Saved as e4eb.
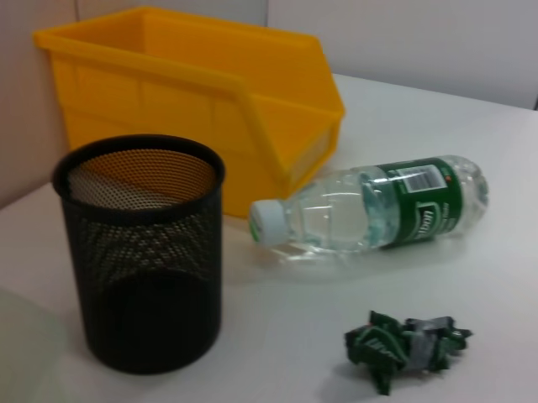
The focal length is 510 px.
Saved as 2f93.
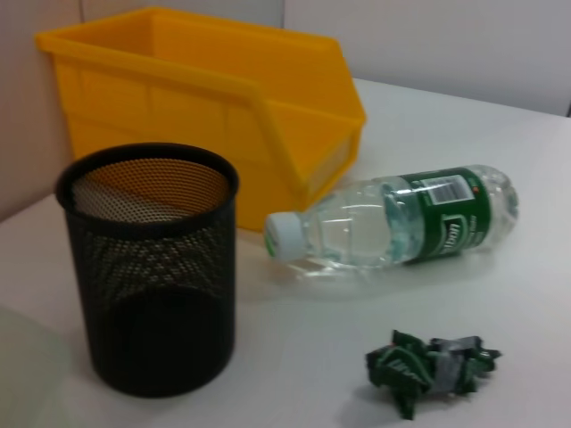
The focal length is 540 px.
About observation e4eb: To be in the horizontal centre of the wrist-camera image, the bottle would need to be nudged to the left.
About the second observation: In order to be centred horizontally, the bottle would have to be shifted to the left.
